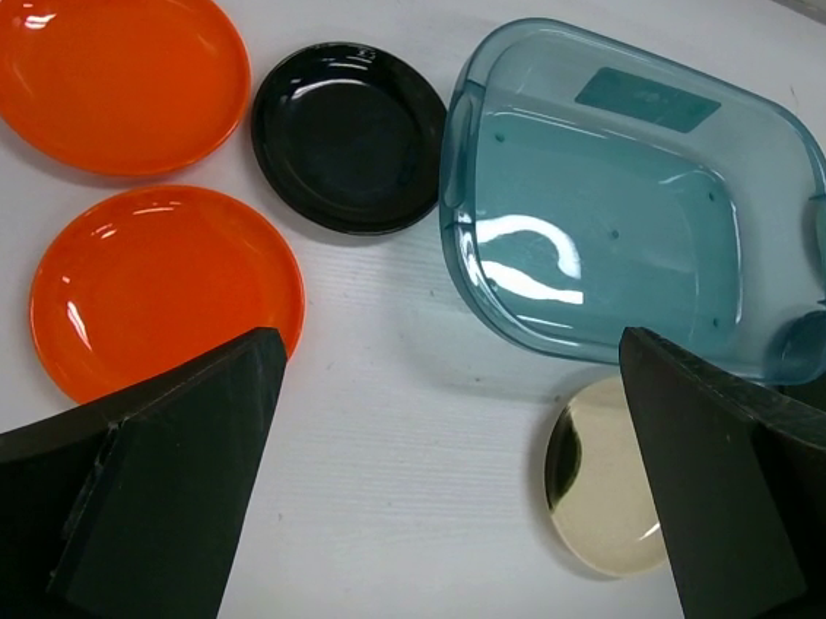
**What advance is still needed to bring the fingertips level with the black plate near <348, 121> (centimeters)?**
About 27.4cm.

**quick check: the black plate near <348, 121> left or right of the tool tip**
Left.

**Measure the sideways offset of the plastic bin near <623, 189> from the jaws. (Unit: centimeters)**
Right 14.6cm.

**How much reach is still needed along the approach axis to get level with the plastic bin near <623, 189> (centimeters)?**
About 30.9cm.

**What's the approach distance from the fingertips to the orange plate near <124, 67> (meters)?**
About 0.260m.

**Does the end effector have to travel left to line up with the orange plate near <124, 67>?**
Yes.

